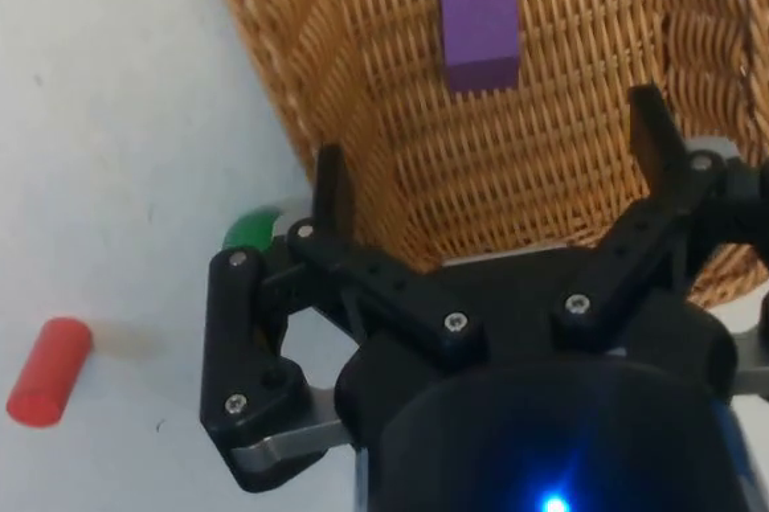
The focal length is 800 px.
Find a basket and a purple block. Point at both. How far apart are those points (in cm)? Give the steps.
Basket: pixel (340, 66), depth ≈ 34.1 cm
Purple block: pixel (481, 24), depth ≈ 32.0 cm
Offset across the image ≈ 5.7 cm
Depth offset = 34.1 - 32.0 = 2.1 cm
Distance = √(offset across the image² + depth offset²) = √(5.7² + 2.1²) = 6.1 cm
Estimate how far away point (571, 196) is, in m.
0.397
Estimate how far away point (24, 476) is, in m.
0.569
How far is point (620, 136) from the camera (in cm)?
37.9
